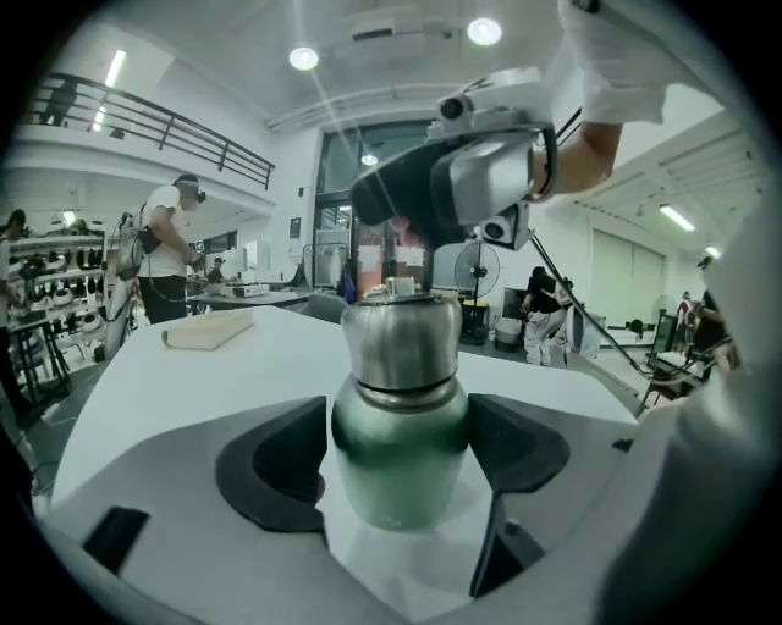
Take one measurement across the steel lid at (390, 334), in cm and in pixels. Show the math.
Actual size: about 4.1 cm
Edges: (345, 334), (458, 334)
Size in the image = 458 - 345 = 113 px
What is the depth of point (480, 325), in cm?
276.5
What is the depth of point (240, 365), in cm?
25.9
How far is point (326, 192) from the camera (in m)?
3.280
